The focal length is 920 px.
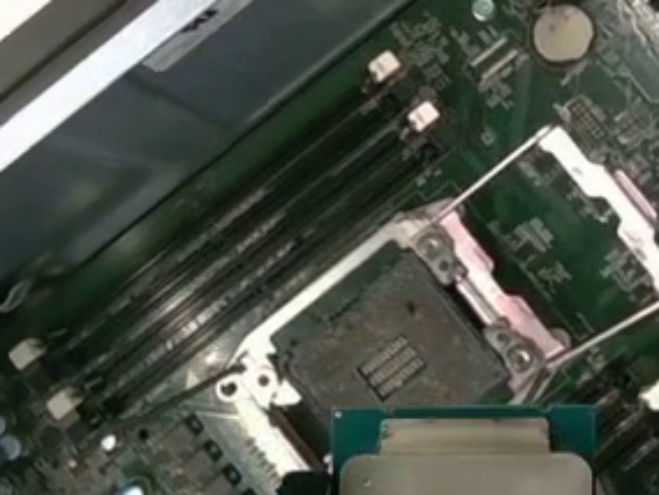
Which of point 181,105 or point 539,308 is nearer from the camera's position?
point 181,105

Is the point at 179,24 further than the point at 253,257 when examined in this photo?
No

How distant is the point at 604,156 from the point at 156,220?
15.1 centimetres

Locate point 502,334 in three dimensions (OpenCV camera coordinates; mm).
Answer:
(57, 28, 300)

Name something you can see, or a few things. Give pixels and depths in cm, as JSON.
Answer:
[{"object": "cpu cover", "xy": [641, 232], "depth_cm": 25.7}]

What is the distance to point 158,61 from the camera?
20.3 centimetres

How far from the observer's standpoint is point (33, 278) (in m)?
0.31

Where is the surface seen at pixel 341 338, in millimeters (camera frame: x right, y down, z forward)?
(4, 30, 308)

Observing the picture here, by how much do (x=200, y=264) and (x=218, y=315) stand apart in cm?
1.8

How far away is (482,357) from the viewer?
301 millimetres

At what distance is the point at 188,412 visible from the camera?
316 millimetres

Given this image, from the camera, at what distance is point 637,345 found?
300 mm

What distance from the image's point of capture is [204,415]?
0.32m

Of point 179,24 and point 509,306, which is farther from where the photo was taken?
point 509,306

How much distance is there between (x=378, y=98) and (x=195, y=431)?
125 mm

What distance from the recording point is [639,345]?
300 millimetres

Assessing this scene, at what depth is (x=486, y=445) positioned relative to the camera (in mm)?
159
